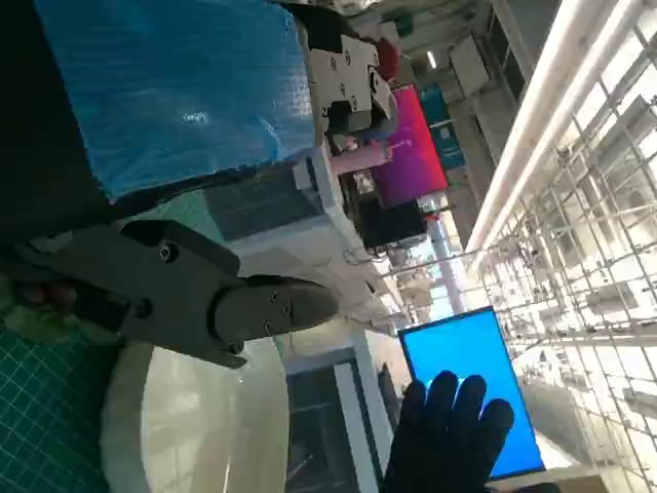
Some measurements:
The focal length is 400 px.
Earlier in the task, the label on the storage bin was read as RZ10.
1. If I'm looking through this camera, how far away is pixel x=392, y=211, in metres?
2.29 metres
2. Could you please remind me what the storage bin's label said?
The storage bin's label said RZ10.
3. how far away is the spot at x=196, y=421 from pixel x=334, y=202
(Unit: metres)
1.27 metres
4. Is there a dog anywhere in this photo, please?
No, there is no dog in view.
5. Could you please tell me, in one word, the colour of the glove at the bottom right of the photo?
Black
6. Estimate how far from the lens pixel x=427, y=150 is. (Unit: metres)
2.01 metres
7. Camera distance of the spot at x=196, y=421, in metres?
0.37 metres
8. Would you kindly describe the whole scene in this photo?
The view is tilted and shows a cluttered indoor workspace with lit screens, a long light tube and a bright wire grid on the right. A dark gripper part and a blue-covered piece are close to the camera on the left, above a pale, rounded container and a green surface marked with a grid. A gloved hand reaches in from the bottom.
